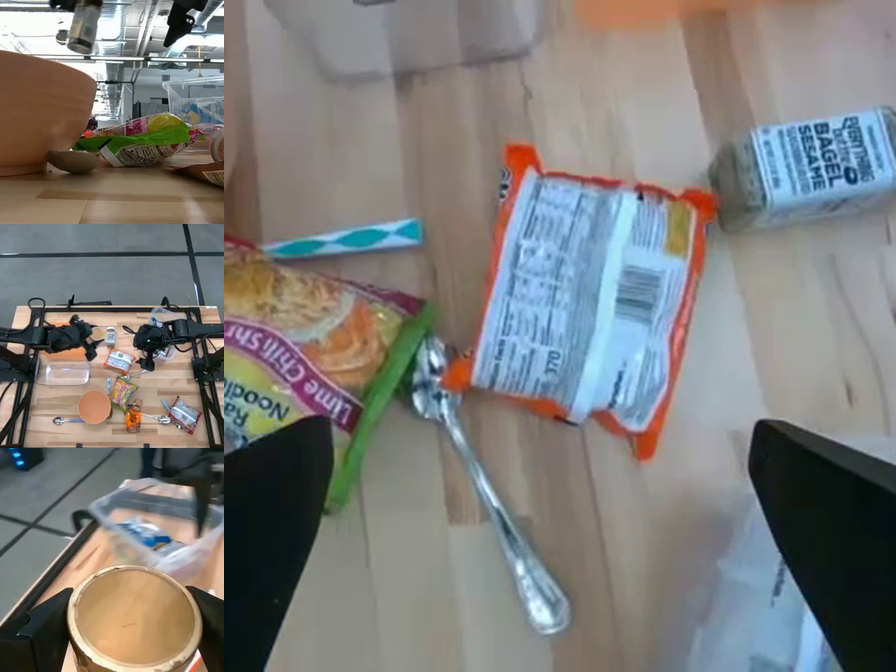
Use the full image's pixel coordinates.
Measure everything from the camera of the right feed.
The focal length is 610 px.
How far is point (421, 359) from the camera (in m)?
0.325
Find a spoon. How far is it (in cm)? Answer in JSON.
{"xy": [487, 488], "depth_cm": 32.1}
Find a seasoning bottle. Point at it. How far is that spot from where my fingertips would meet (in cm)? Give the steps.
Where the fingertips would meet: at (550, 444), depth ~ 10.9 cm
Seasoning bottle: at (833, 167), depth ~ 29.5 cm
Forward = object depth - fingertip depth = 29.5 - 10.9 = 18.6 cm
Right of the fingertips ~ 15.7 cm
Down from the fingertips ~ -10.4 cm
Straight-line distance = sqrt(forward**2 + right**2 + down**2) = sqrt(18.6**2 + 15.7**2 + (-10.4)**2) = 26.5 cm
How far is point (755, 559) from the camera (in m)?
0.268
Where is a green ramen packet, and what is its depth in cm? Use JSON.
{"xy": [264, 364], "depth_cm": 29.4}
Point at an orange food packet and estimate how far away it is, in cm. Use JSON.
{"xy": [581, 297], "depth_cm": 30.1}
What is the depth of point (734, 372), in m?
0.326
